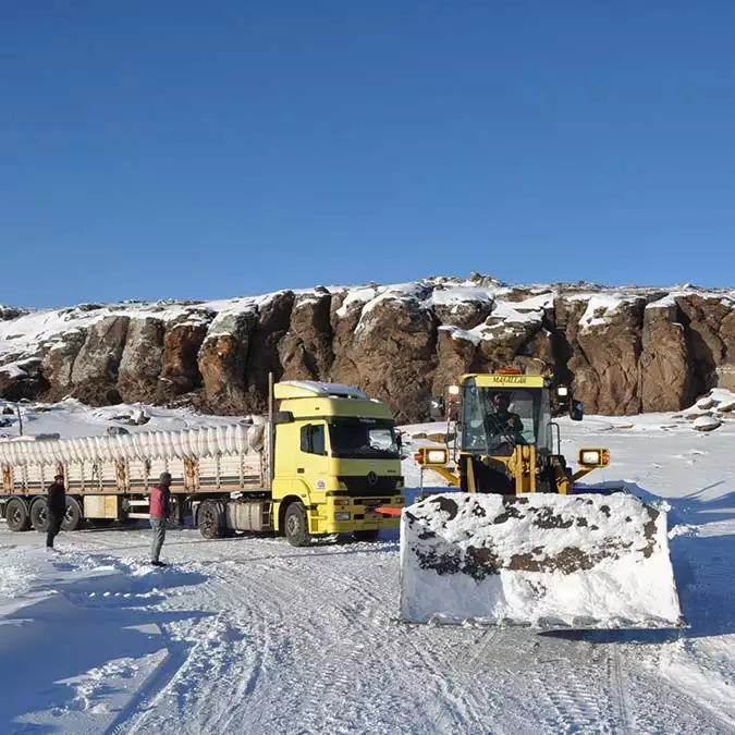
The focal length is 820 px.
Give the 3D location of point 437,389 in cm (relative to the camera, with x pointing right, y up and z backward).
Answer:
(433, -135, -5116)

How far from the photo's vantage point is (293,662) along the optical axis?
761 centimetres

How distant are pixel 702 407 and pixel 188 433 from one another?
36.0 meters

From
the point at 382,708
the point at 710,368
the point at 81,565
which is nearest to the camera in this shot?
the point at 382,708

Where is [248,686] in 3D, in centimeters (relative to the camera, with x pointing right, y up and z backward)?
(-97, -260, -671)

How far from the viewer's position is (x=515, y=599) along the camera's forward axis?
8195 mm

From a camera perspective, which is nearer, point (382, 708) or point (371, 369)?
point (382, 708)

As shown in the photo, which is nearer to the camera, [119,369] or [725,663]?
[725,663]

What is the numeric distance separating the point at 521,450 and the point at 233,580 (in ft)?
15.8

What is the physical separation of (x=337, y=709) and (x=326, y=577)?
6916 millimetres

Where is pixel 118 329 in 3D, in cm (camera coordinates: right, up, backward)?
(-1848, 282, -6100)

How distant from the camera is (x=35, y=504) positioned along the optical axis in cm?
2478

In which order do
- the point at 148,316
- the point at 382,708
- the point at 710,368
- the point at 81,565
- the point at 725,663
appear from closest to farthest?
the point at 382,708 < the point at 725,663 < the point at 81,565 < the point at 710,368 < the point at 148,316

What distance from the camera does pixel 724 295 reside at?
5331cm

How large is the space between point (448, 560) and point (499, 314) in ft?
150

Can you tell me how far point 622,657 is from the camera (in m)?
7.62

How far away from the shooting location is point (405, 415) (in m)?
51.3

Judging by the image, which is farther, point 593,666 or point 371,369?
point 371,369

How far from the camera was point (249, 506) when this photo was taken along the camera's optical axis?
18609 mm

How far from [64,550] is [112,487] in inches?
230

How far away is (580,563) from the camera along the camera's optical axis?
8305mm

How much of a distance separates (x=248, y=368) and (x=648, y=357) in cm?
2629

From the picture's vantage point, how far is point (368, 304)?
55844 millimetres
